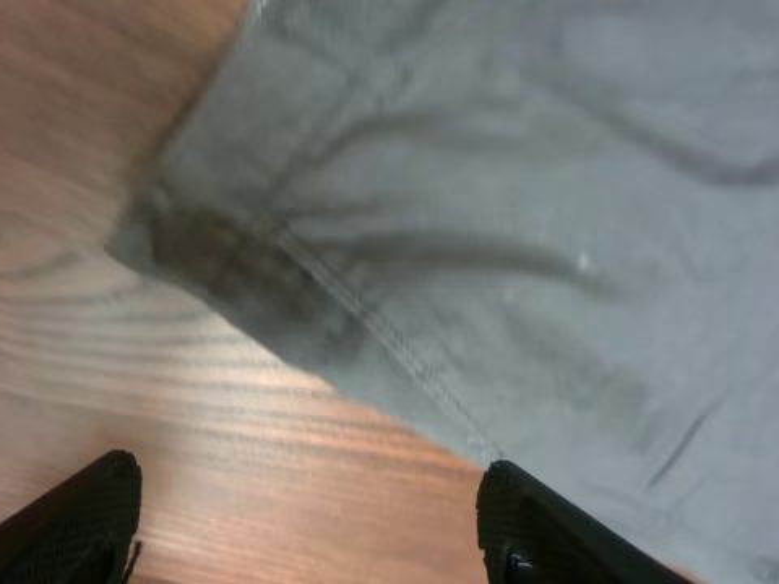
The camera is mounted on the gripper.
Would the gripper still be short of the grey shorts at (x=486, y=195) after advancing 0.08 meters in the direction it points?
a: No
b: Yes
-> b
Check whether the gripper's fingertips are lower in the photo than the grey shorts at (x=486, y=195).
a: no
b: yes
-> b
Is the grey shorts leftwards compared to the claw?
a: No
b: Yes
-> a
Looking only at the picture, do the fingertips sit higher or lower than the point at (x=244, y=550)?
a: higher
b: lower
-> a
